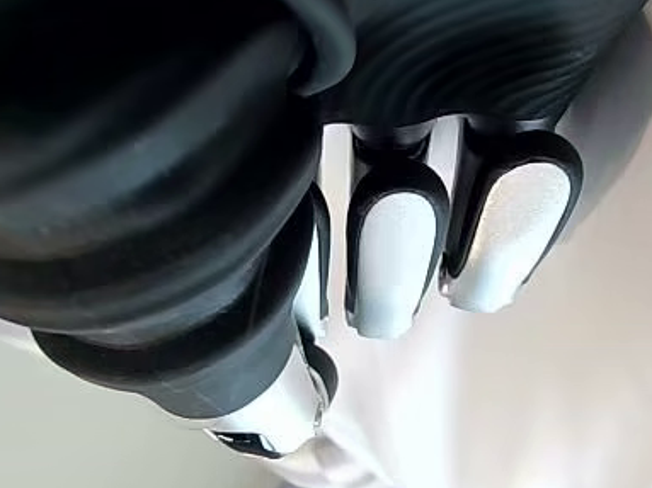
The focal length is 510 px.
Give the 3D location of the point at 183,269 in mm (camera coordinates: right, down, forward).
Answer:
(-15, 3, 55)

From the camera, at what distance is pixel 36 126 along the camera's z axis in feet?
0.141

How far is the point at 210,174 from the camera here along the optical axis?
0.053m

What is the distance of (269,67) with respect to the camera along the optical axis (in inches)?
2.11

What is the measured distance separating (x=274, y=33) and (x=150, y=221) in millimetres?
22

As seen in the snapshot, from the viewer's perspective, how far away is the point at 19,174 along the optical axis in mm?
45

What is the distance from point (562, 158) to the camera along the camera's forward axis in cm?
8.2

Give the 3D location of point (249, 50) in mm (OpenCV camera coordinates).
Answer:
(-7, -18, 50)

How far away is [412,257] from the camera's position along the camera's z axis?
88mm

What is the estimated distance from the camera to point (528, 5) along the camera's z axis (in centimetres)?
7.0

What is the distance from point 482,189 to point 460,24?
25 millimetres

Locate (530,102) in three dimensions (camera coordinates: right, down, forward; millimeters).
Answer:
(29, -20, 78)

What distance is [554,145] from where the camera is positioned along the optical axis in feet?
0.269

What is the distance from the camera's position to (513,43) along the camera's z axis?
0.073 meters
